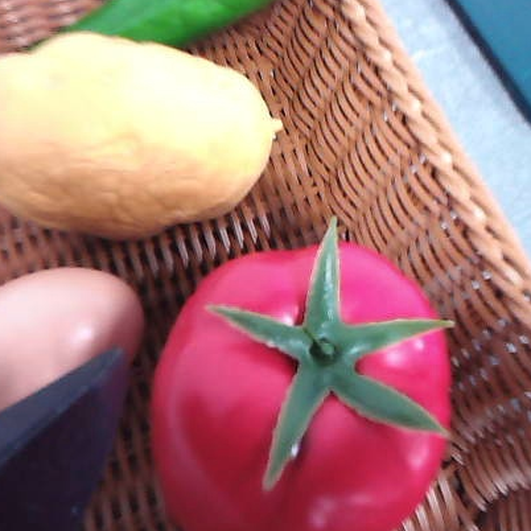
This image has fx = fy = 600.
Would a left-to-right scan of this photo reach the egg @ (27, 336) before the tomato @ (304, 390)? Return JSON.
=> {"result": "yes"}
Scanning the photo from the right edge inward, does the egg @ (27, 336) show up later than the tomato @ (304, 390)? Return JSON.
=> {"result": "yes"}
